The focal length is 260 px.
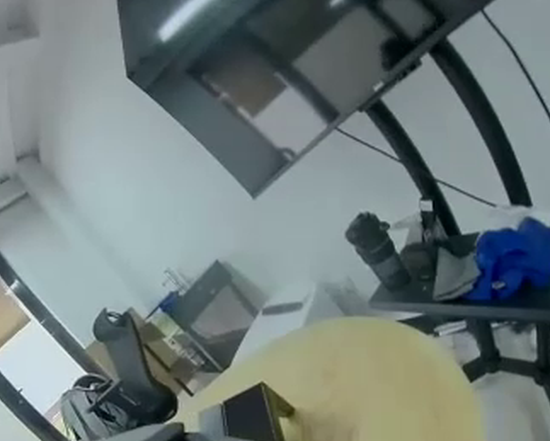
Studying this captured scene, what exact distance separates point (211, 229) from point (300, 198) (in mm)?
508

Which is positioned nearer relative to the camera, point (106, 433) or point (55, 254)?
point (106, 433)

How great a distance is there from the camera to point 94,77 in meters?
1.115

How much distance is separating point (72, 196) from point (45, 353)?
4.873 feet

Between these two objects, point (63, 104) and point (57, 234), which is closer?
point (63, 104)

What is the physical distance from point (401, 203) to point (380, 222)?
38.0cm

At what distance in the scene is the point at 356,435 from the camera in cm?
23.6

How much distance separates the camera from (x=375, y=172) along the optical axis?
0.896 meters

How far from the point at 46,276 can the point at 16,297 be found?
0.397 metres

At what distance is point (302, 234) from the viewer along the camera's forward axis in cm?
112.0

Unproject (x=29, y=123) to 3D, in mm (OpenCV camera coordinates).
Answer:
(-1858, -976, 1513)

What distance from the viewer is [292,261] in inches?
47.71

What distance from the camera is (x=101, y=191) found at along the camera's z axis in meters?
1.560

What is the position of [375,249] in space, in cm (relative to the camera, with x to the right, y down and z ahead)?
(21.4, 5.4, 56.8)

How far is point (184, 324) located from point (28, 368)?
5.982 ft

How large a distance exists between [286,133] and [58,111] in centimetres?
166.3

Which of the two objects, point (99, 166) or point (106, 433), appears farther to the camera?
point (99, 166)

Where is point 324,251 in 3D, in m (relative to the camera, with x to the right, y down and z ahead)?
(0.206, 0.122, 1.114)

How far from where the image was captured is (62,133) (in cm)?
143.7

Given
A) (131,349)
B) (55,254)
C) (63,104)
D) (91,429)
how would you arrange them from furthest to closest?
(55,254), (63,104), (131,349), (91,429)

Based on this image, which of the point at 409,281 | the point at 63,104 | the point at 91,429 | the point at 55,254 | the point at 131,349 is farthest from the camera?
the point at 55,254

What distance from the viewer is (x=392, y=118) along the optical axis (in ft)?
1.907

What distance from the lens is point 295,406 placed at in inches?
12.80
